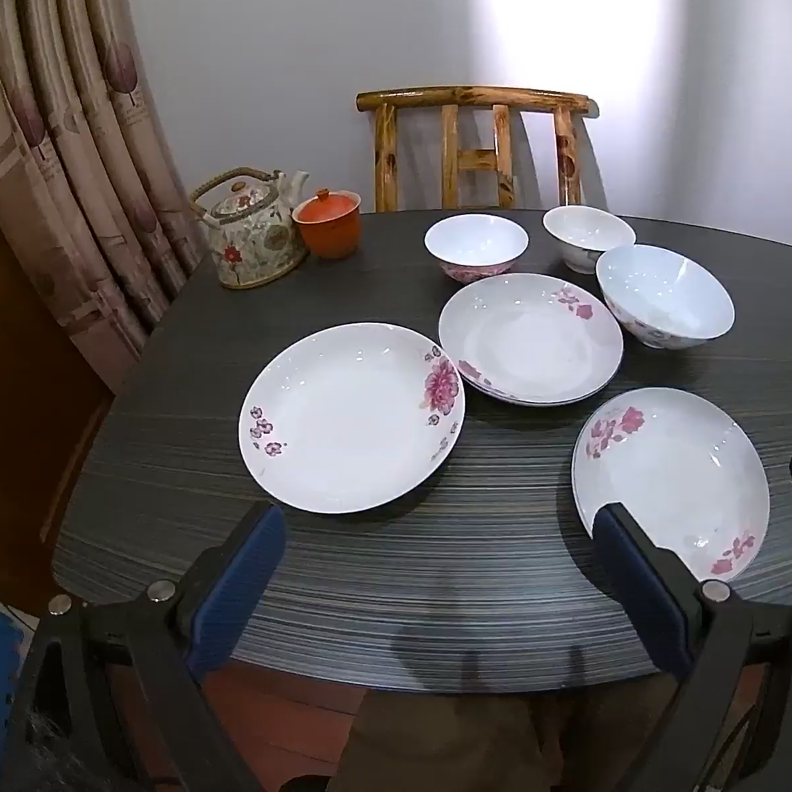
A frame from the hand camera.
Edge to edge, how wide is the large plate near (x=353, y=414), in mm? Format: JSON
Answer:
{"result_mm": 182}
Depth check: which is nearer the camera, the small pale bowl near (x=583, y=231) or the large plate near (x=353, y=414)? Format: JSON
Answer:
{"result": "large plate"}
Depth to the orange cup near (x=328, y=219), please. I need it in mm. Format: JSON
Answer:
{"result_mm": 441}
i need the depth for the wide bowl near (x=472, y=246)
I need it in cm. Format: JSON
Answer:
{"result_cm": 46.2}
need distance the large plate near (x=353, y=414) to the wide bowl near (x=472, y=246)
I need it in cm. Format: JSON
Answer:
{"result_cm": 25.1}
